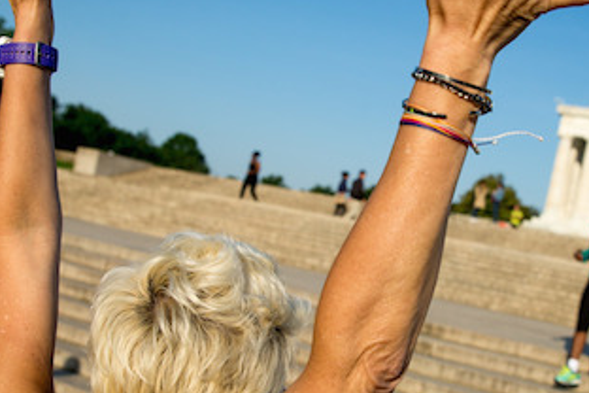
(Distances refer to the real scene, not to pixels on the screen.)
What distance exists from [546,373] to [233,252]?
7.23 meters

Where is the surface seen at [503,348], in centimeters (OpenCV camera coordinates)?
(260, 189, 861)

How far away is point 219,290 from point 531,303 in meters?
14.5

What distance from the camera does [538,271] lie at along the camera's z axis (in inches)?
691

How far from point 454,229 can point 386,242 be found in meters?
27.9

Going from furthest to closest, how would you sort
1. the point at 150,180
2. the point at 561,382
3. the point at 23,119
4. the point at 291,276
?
1. the point at 150,180
2. the point at 291,276
3. the point at 561,382
4. the point at 23,119

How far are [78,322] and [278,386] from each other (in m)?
8.14

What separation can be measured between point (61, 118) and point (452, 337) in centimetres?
6258

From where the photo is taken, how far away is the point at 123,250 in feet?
37.1

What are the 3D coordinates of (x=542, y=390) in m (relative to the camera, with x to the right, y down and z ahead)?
(2.57, 2.00, 7.09)

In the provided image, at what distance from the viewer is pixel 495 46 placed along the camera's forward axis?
95 centimetres

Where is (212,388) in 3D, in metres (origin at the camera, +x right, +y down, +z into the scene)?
(-0.14, 0.34, 1.26)

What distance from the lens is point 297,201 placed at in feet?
101

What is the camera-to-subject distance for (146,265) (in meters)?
1.39

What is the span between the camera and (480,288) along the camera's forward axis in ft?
51.2

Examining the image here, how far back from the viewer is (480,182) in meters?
66.9

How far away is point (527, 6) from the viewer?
929 millimetres

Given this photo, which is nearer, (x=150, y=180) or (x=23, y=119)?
(x=23, y=119)

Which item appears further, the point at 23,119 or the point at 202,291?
the point at 23,119

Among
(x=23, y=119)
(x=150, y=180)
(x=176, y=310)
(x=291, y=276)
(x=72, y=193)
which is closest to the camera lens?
(x=176, y=310)

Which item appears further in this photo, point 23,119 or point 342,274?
point 23,119

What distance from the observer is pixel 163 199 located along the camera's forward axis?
73.1ft

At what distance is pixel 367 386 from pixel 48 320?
3.18 feet
